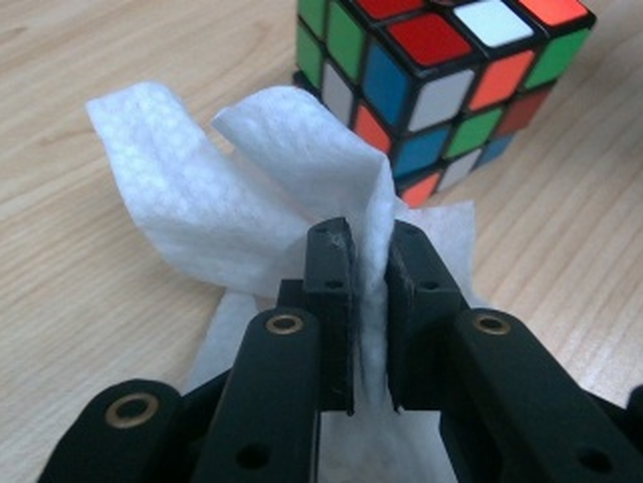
What is the distance between the point at (597, 204) and the wipe at (238, 198), measured point to point?
roughly 129 millimetres
How distant is the cube at (439, 77) from the point at (441, 280)?
51 millimetres or so.
How far is the cube at (439, 77) from where the picture was taken?
I'd estimate 94 millimetres.
which one is more distant the point at (597, 204) or the wipe at (238, 198)
The point at (597, 204), by depth.
How much distance separates the camera from the point at (41, 210)?
It's roughly 133 millimetres from the lens.
